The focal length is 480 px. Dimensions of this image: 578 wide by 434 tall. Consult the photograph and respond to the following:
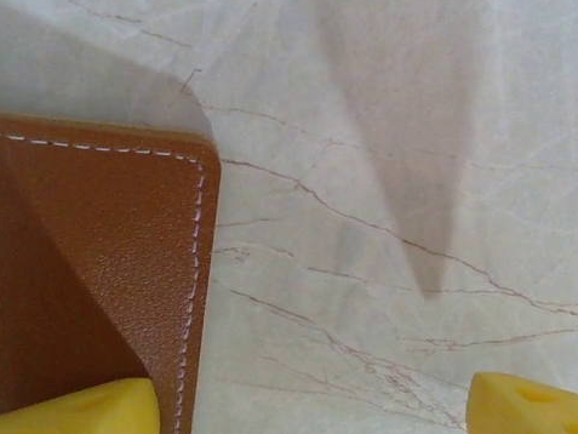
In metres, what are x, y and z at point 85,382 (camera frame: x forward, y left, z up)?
(0.090, 0.038, -0.031)

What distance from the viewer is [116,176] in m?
0.079

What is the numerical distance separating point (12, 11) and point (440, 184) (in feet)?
0.249

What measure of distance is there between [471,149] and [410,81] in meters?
0.017

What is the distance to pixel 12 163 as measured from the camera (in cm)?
7.7

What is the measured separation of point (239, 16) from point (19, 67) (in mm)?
36

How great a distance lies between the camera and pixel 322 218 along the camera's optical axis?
0.087 m

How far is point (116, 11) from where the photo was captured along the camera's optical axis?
7.5 centimetres

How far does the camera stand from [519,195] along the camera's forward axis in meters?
0.089

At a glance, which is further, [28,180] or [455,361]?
[455,361]

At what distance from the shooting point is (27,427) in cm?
7.1

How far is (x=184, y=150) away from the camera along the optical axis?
0.079 metres

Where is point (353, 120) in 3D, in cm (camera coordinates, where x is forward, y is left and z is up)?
(8.2, -1.1, 1.7)

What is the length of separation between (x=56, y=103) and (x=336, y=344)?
2.65 inches

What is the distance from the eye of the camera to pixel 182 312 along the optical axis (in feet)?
0.292

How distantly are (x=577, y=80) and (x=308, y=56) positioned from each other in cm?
4.9

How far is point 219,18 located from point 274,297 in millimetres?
50

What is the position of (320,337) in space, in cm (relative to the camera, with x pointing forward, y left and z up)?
(9.5, -0.6, -2.4)

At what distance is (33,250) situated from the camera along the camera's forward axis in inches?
3.23
